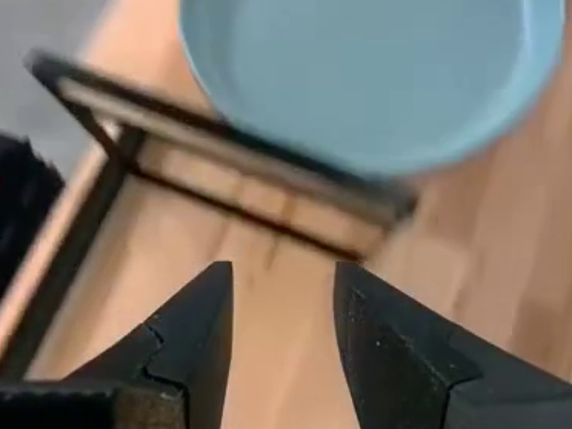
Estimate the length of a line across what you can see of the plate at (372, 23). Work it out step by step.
True size ≈ 18.2 cm
Opposite edges: (185, 46), (560, 46)
Apparent size = 560 − 185 = 375 px
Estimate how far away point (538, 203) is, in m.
0.386
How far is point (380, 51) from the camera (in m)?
0.272
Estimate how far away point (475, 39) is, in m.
0.261
